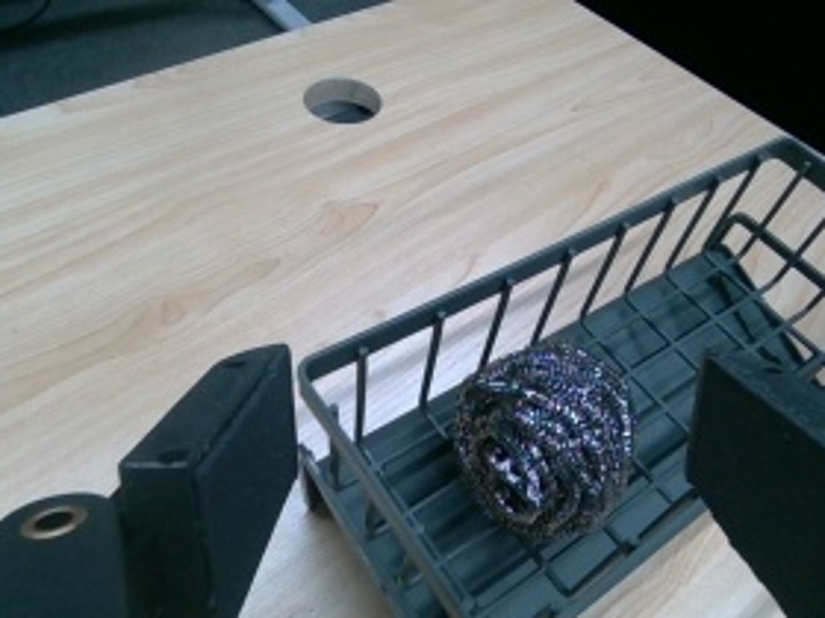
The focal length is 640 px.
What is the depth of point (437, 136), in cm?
40.2
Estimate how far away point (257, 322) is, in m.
0.303
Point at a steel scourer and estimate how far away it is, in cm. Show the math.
Location: (540, 437)
Edge pixels: (520, 351), (572, 532)
Apparent size = √((572 − 520)² + (532 − 351)²) = 188 px
Physical size ≈ 5.6 cm
Distance = focal length × physical size / apparent size = 640 × 5.6 / 188 = 19.1 cm
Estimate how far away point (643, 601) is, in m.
0.249
